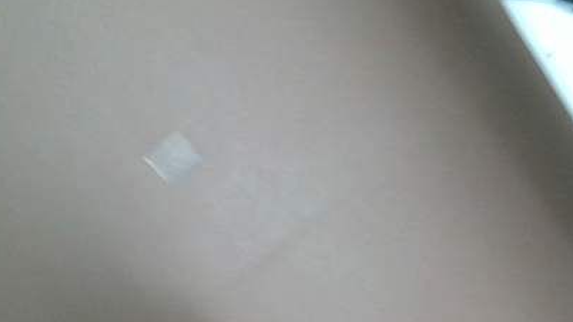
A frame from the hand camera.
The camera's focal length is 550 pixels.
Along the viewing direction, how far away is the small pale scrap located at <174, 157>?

Approximately 383 millimeters.

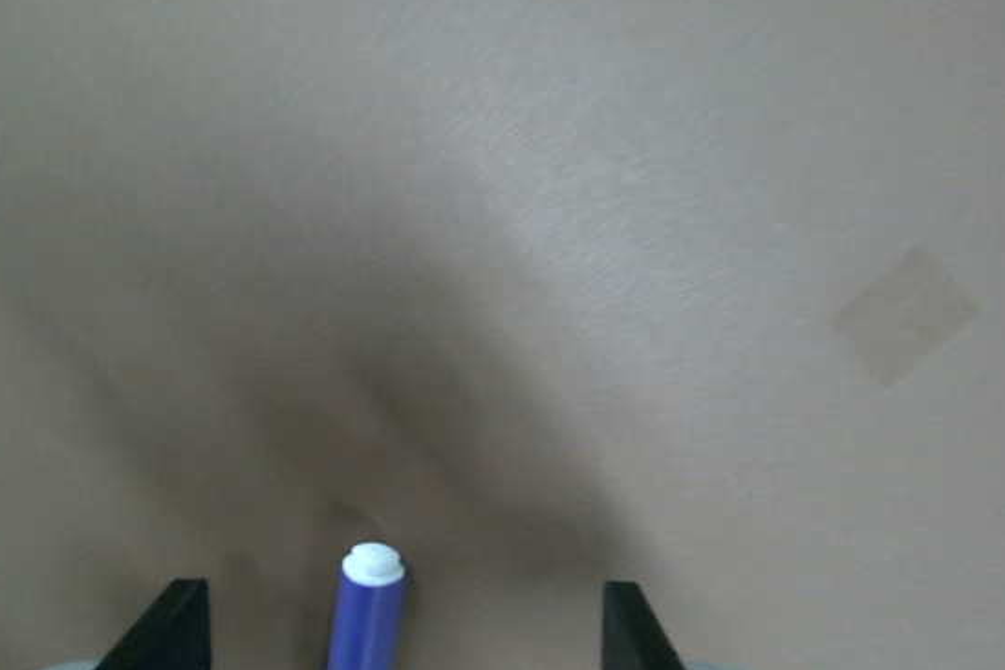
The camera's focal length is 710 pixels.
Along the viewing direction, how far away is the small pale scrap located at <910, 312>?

Approximately 172 millimeters.

